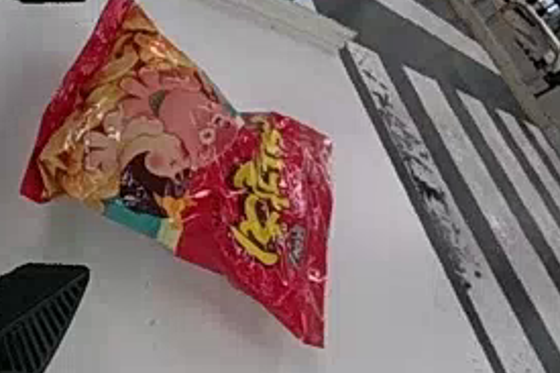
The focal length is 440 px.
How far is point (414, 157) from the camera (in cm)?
256.3
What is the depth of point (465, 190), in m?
2.80
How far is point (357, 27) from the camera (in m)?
3.19
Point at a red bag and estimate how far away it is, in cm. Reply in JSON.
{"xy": [202, 174], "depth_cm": 26.9}
